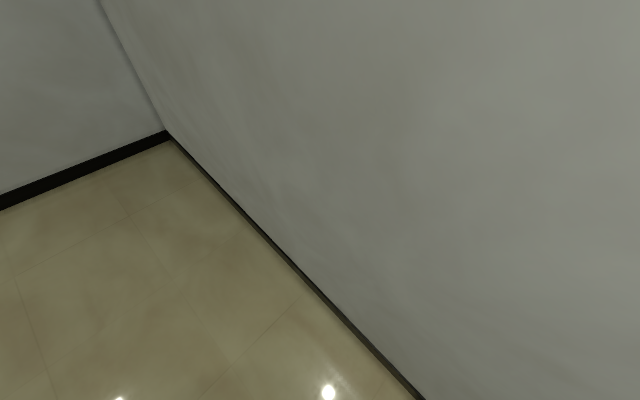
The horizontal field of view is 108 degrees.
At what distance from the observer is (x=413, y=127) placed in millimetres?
397

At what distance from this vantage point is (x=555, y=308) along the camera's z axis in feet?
1.30

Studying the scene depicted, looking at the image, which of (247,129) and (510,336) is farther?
(247,129)

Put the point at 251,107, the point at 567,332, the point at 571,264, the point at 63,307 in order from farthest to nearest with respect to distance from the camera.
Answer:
the point at 63,307, the point at 251,107, the point at 567,332, the point at 571,264

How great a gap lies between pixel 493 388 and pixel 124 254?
6.108ft

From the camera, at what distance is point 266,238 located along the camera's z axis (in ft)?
5.01

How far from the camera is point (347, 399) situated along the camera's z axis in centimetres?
114.6

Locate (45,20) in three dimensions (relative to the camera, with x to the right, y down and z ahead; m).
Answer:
(-1.396, -0.913, 1.199)

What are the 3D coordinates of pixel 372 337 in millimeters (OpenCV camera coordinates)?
(257, 672, 1152)

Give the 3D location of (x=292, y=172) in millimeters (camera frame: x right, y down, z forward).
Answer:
(-93, -93, 794)

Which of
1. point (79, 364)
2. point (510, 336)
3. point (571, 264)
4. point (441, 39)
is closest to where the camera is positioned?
point (441, 39)

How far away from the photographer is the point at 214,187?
179.9 cm

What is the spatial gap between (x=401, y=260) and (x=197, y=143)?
55.46 inches

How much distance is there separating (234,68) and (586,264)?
0.86 metres

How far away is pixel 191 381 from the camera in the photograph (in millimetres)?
1127

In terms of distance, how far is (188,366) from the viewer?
115.9 cm

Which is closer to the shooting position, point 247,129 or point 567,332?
point 567,332

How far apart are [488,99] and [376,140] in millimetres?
195

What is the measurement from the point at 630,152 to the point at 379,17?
0.33 metres

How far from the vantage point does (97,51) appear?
55.18 inches

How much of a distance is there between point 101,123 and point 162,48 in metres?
1.05

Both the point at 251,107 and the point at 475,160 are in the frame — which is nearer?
the point at 475,160

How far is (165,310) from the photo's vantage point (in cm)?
128.9
